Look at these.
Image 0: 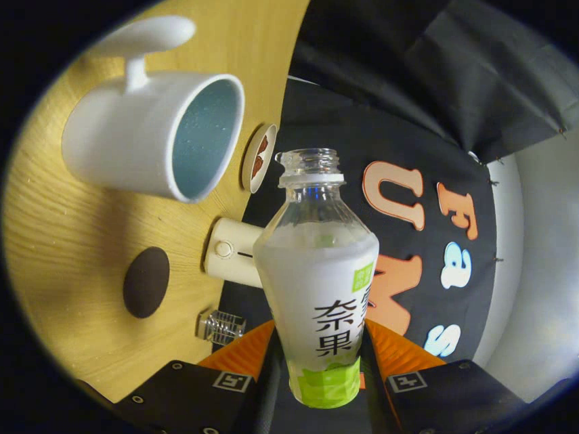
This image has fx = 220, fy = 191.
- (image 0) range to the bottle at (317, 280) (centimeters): 8.1
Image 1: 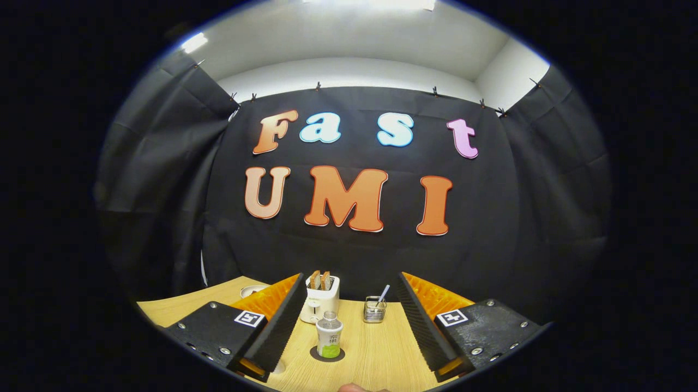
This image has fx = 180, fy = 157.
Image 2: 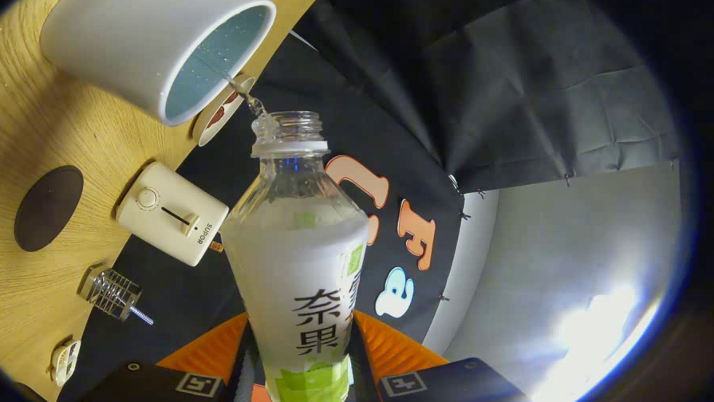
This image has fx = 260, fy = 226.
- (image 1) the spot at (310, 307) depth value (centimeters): 44.6
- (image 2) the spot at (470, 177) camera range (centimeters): 152.8
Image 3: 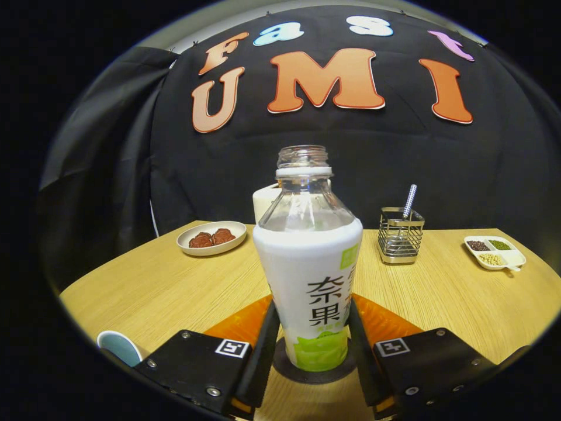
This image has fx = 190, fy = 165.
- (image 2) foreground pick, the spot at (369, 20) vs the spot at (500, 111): spot at (369, 20)
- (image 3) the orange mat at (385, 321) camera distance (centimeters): 8.1
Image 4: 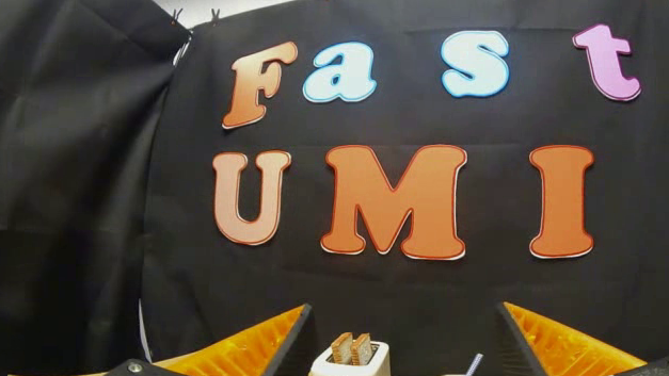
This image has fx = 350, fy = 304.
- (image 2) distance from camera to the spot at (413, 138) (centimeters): 125.5
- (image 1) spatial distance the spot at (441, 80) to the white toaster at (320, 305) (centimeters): 225.0
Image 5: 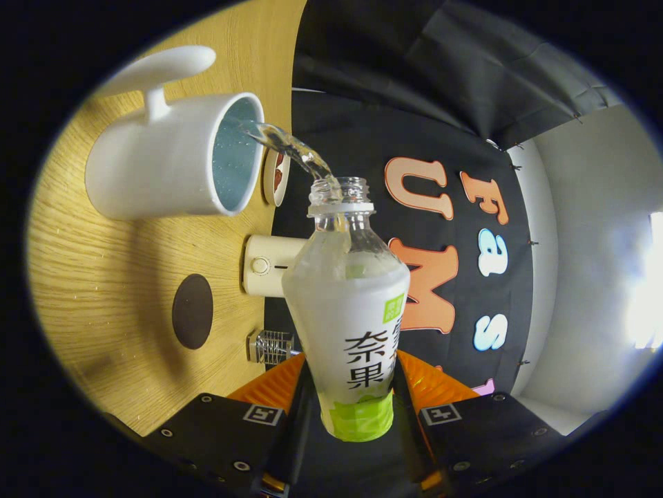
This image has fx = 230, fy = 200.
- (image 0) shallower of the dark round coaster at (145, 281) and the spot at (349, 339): spot at (349, 339)
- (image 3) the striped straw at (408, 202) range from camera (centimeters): 31.8
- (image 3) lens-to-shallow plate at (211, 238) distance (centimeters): 46.5
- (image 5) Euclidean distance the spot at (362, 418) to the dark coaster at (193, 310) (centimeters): 24.4
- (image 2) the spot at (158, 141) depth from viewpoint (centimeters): 30.2
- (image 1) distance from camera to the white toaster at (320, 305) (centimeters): 44.6
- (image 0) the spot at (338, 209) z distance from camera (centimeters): 9.4
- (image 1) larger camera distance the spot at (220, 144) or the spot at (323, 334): spot at (220, 144)
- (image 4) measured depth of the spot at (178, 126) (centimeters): 120.9
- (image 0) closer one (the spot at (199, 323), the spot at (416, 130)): spot at (199, 323)
